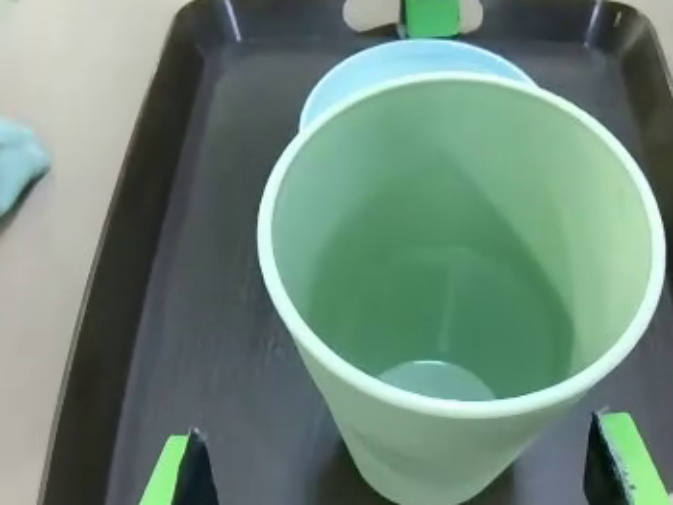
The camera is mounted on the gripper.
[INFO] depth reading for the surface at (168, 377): 305 mm
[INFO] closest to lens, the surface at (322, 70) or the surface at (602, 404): the surface at (602, 404)
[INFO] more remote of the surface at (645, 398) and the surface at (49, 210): the surface at (49, 210)
